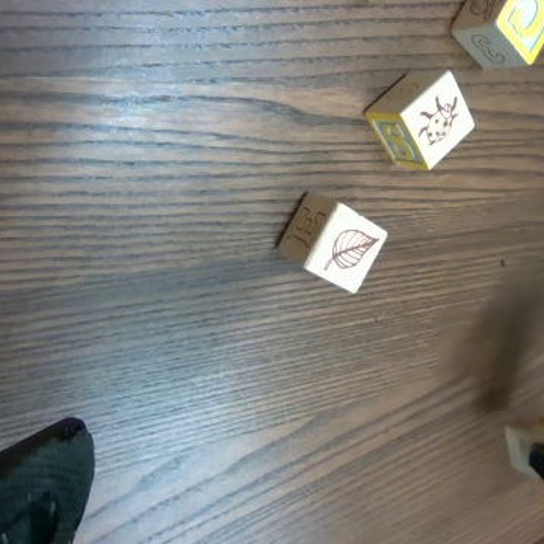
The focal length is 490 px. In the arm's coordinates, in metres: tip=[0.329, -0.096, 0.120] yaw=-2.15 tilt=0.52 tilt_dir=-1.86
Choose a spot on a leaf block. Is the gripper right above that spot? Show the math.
Leaf block: pixel (343, 248)
Spot straight below the gripper: (189, 267)
Gap right in the image ≈ 0.057 m
Gap up in the image ≈ 0.008 m
Image right, in the arm's axes = (cos(yaw), sin(yaw)) = (cos(-2.15), sin(-2.15)) = (-0.547, -0.837)
Image up, in the arm's axes = (-sin(yaw), cos(yaw)) = (0.837, -0.547)
Move = gap right × image right + gap up × image up = 0.057 × (-0.547, -0.837) + 0.008 × (0.837, -0.547) = (-0.024, -0.052) m
Goal = tip + move = (0.329, -0.096) + (-0.024, -0.052) = (0.305, -0.148) m
Length of the move = √((-0.024)² + (-0.052)²) = 0.057 m
Lined up (within 0.02 m)? 0.057 ≥ 0.02, so no
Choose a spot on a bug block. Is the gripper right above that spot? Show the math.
Bug block: pixel (423, 117)
Spot straight below the gripper: (189, 267)
Gap right in the image ≈ 0.093 m
Gap up in the image ≈ 0.060 m
Image right, in the arm's axes = (cos(yaw), sin(yaw)) = (cos(-2.15), sin(-2.15)) = (-0.547, -0.837)
Image up, in the arm's axes = (-sin(yaw), cos(yaw)) = (0.837, -0.547)
Move = gap right × image right + gap up × image up = 0.093 × (-0.547, -0.837) + 0.060 × (0.837, -0.547) = (-0.001, -0.111) m
Goal = tip + move = (0.329, -0.096) + (-0.001, -0.111) = (0.328, -0.207) m
Length of the move = √((-0.001)² + (-0.111)²) = 0.111 m
Lined up (within 0.02 m)? 0.111 ≥ 0.02, so no
